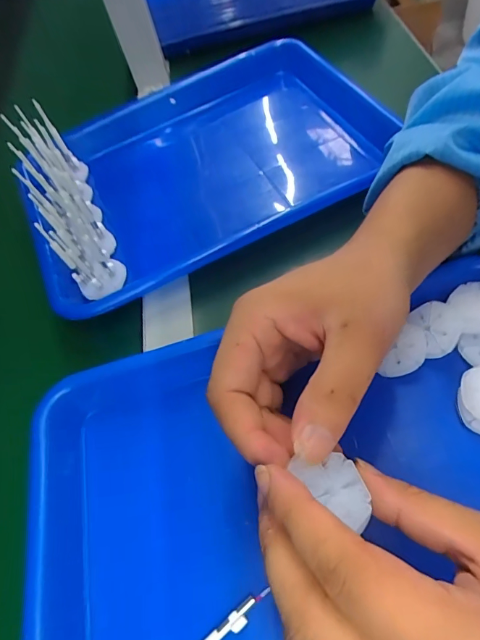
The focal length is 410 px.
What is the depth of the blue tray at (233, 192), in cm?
39.0
